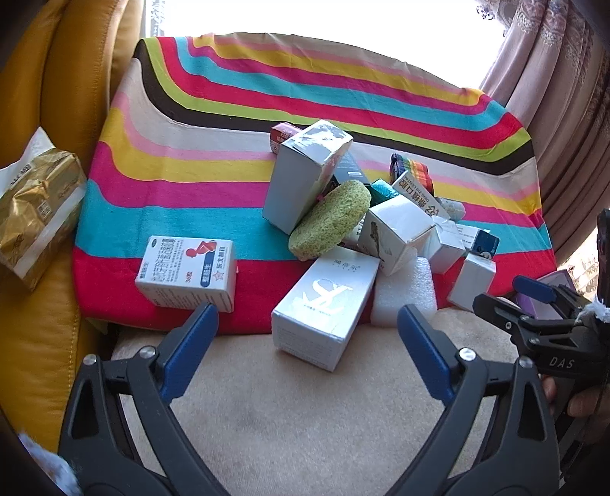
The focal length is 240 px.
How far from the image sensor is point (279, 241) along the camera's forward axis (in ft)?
0.703

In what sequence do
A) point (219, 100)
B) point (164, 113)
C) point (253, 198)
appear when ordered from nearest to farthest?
point (253, 198), point (164, 113), point (219, 100)

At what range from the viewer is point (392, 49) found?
0.475 metres

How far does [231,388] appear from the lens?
0.360 feet

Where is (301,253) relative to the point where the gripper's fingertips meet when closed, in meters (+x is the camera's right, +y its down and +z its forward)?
(-0.005, -0.025, 0.038)

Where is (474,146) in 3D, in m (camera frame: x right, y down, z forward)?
(0.450, -0.250, 0.481)

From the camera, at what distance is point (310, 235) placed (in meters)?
0.165

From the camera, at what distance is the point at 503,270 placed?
248 mm

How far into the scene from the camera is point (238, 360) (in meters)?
0.131

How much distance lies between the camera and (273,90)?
0.418 metres

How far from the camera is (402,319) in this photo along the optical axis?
0.336 feet

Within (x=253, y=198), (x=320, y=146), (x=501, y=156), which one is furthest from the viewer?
(x=501, y=156)

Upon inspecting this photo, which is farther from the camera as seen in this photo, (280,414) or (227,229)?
(227,229)

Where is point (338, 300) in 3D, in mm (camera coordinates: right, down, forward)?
(17, 35, 129)

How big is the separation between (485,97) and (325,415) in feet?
2.640

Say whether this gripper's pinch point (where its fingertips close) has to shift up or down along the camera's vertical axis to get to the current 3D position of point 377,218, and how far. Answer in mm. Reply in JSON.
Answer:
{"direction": "up", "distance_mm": 49}

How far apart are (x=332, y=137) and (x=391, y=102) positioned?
0.443 meters

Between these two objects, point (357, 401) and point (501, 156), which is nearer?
point (357, 401)

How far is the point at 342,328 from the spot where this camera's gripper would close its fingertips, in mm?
27

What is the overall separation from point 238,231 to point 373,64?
56.9 centimetres

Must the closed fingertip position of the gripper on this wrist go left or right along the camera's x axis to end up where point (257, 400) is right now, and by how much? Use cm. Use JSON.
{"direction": "left", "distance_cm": 2.7}

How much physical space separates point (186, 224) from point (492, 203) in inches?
20.07

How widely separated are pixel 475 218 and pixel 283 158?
0.320m

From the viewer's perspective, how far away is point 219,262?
14.5cm

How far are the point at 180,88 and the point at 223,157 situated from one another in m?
0.196

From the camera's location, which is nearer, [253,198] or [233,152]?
[253,198]

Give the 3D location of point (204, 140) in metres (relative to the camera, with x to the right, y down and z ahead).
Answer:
(-0.149, -0.141, 0.293)
